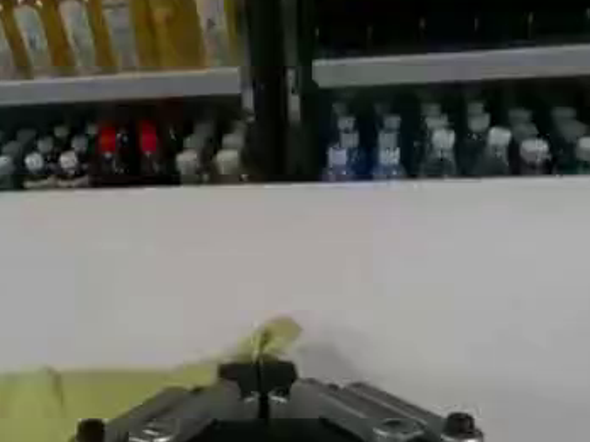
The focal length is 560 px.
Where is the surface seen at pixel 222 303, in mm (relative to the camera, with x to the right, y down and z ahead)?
(-38, 44, 293)

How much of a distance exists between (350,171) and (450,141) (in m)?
0.160

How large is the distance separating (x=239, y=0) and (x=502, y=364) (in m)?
0.620

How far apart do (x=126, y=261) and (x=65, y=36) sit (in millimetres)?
687

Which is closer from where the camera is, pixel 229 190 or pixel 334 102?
pixel 229 190

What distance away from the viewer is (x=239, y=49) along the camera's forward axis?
0.854 m

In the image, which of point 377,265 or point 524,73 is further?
point 524,73

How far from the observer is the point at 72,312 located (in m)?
0.293

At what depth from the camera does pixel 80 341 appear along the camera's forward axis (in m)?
0.273

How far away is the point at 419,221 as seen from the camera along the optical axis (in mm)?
352

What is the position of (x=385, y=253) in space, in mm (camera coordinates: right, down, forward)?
(51, 19, 326)

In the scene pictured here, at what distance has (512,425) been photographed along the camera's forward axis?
0.224 metres

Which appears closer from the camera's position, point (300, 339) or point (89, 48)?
point (300, 339)

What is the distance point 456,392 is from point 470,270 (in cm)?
8.8

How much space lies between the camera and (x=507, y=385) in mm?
241

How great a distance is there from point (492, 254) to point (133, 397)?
20.6cm

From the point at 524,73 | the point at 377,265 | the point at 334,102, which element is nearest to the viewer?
the point at 377,265

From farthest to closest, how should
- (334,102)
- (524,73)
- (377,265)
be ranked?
1. (334,102)
2. (524,73)
3. (377,265)

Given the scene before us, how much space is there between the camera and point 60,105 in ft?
3.695

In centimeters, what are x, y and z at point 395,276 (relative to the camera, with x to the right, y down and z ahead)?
(5.4, 3.0, 30.8)

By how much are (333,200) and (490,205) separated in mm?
98

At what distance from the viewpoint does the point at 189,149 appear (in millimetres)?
993

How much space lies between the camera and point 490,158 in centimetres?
89.7
